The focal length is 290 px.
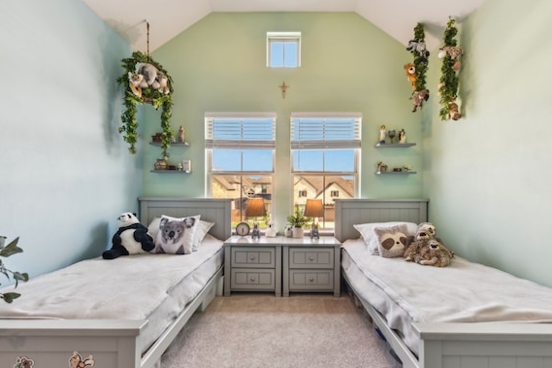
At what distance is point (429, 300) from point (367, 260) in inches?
38.3

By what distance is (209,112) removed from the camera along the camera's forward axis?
143 inches

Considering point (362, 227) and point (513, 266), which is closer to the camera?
point (513, 266)

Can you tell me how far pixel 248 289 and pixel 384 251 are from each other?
147cm

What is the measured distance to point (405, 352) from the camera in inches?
58.5

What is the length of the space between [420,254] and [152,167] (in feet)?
10.4

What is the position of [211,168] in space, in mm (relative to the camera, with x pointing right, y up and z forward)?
(-846, 201, 3709)

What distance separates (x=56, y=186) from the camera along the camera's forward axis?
2221 millimetres

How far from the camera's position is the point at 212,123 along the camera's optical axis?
3.68 metres

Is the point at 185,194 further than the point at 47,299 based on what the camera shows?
Yes

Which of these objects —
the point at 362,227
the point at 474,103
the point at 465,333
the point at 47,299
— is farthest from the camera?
the point at 362,227

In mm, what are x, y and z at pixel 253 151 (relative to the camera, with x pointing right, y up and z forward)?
(-292, 413, 3715)

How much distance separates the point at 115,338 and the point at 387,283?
64.8 inches

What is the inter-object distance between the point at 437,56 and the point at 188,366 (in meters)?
3.89

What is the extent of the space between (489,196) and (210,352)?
2.57m

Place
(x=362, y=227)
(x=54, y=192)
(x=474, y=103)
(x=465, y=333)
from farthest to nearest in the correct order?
1. (x=362, y=227)
2. (x=474, y=103)
3. (x=54, y=192)
4. (x=465, y=333)

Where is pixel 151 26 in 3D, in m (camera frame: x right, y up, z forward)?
(-1.40, 1.77, 3.24)

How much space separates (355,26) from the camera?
3.64 metres

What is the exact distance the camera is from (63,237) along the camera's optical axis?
2.29m

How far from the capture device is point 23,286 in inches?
67.3

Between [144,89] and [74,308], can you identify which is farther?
[144,89]

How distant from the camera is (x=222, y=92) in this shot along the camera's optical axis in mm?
3633

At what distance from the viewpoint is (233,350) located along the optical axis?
2.04 m
